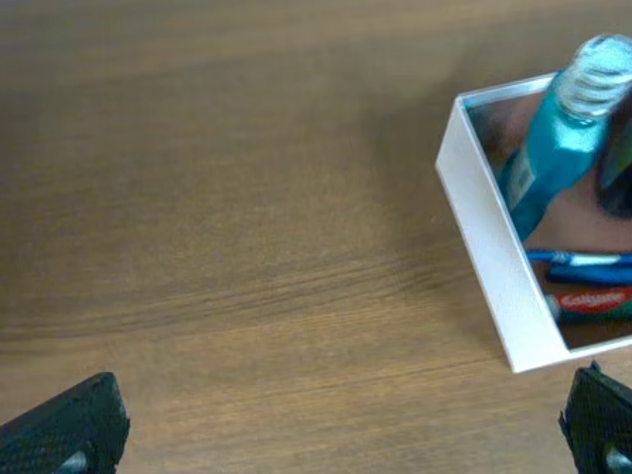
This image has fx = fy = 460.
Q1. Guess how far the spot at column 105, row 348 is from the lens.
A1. 0.374 m

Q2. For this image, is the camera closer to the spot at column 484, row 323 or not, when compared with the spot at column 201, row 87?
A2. yes

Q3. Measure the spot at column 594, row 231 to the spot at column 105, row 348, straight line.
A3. 0.412 m

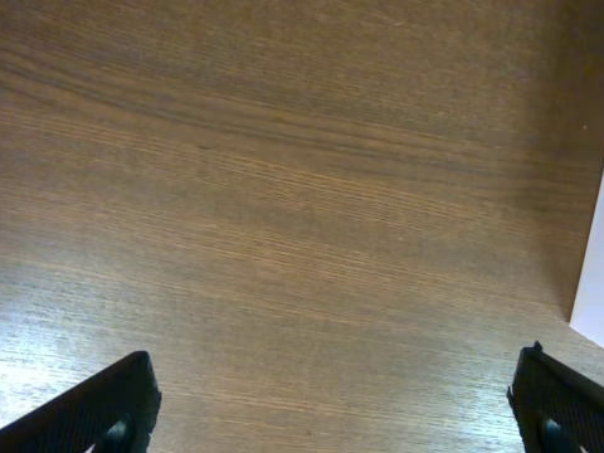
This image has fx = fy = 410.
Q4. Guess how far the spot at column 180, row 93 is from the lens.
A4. 0.258 m

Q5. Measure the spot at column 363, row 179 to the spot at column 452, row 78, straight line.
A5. 0.085 m

